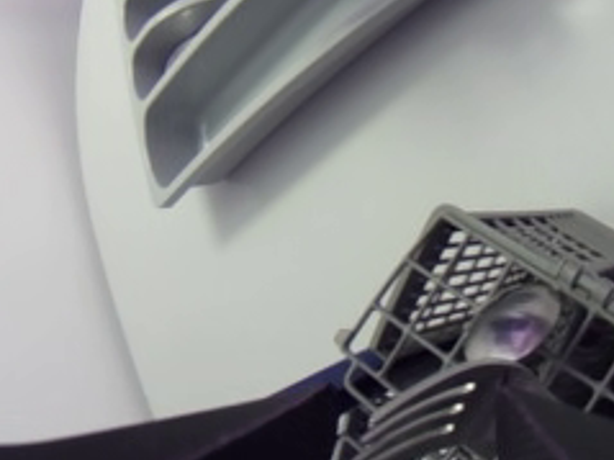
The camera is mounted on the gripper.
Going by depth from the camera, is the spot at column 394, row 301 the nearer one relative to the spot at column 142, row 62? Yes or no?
Yes.
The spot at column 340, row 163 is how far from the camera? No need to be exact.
About 15 inches.
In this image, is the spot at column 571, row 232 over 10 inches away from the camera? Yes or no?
No.
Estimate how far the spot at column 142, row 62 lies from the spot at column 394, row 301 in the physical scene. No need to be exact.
About 15 inches.
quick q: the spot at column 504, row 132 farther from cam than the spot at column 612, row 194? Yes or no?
Yes.
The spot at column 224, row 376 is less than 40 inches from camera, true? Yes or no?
Yes.
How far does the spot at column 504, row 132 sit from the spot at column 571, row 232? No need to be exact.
About 4 inches.
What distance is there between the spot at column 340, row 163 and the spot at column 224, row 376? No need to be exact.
About 9 inches.
